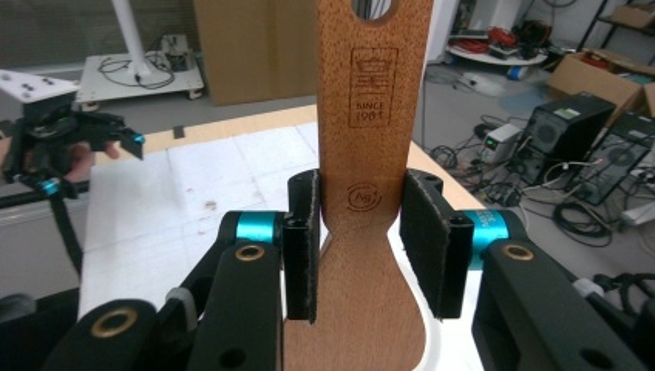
(1) Depth of the point at (558, 228) from the viewer? [meters] Tell me briefly.
Solution: It's roughly 1.45 m from the lens.
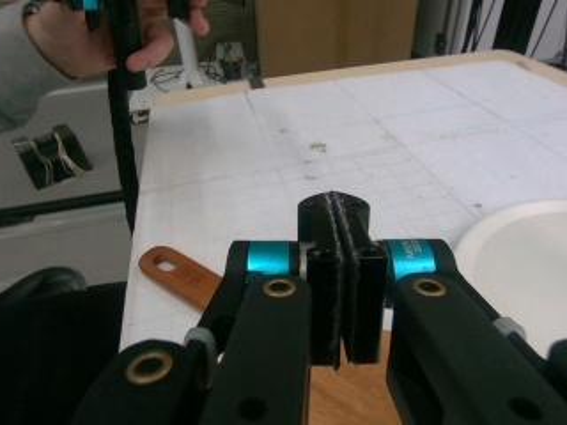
(2) Depth of the point at (170, 156) from the viewer? [meters] Tell me briefly.
Solution: It's roughly 0.38 m from the lens.
